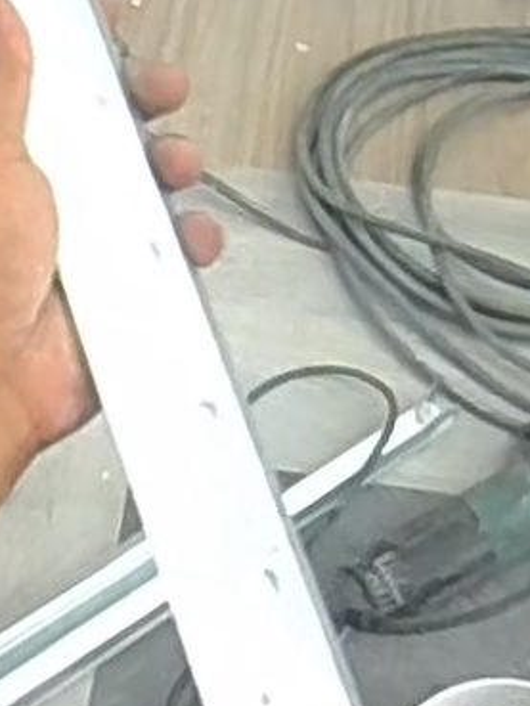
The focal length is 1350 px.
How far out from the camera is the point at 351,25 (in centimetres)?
130.6

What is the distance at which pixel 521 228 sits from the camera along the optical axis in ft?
3.792

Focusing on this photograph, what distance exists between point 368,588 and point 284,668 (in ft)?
1.889

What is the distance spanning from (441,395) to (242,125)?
331 millimetres

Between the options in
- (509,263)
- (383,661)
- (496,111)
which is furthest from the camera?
(496,111)

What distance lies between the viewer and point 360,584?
38.06 inches

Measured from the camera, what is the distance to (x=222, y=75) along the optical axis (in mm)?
1271

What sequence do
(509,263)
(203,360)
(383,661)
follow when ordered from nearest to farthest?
(203,360) < (383,661) < (509,263)

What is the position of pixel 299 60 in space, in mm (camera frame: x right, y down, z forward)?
(33, -277, 1272)

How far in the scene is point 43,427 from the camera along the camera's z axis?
406mm

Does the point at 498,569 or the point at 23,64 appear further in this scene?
the point at 498,569

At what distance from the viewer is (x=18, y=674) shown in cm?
92.6

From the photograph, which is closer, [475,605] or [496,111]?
[475,605]

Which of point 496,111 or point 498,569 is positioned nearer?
point 498,569

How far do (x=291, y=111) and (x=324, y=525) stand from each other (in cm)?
41.9

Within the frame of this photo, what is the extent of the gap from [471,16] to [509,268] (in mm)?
337

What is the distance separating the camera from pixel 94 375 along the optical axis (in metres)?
0.407

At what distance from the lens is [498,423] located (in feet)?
3.505

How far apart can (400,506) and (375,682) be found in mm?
146

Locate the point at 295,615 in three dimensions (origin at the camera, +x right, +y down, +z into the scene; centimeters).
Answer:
(0.8, 7.2, 37.9)

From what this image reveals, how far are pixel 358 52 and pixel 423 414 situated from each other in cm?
40.1

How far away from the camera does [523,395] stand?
3.581ft

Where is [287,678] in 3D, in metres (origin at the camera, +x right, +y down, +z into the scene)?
(0.006, 0.088, 0.377)
